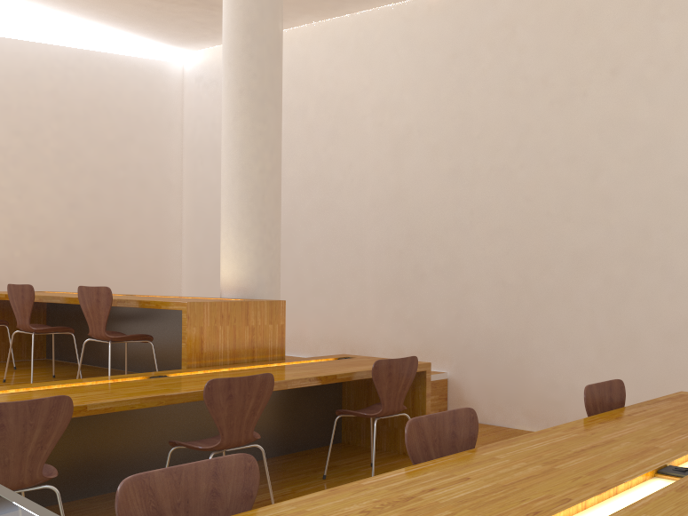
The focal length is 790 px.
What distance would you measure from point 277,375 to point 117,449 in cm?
91

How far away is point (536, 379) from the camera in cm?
579

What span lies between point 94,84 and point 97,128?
436mm

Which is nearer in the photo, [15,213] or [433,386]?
[433,386]

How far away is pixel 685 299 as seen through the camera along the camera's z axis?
5.06 m

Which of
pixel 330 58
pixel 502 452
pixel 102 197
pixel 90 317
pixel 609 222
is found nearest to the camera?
pixel 502 452

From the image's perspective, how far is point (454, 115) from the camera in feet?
21.0

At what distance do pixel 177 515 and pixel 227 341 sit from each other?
2990 millimetres

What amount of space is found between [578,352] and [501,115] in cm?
191

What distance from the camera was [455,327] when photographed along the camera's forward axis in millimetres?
6313

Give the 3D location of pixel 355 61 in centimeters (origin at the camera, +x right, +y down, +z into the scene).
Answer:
(11, -176, 716)

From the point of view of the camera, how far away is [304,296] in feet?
24.7

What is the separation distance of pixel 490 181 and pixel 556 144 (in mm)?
611

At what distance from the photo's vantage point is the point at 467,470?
2123 millimetres

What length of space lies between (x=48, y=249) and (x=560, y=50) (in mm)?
5097

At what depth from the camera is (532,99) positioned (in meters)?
5.90

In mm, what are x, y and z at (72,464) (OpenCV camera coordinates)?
(-1354, 1029, 3962)

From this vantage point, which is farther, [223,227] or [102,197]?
[102,197]

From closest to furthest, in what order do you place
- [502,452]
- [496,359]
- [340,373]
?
[502,452], [340,373], [496,359]

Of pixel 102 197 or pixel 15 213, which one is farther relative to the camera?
pixel 102 197

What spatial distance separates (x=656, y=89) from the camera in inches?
207

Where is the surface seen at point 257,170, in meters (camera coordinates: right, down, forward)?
(-0.60, -0.60, 5.52)

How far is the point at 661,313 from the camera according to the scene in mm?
5165
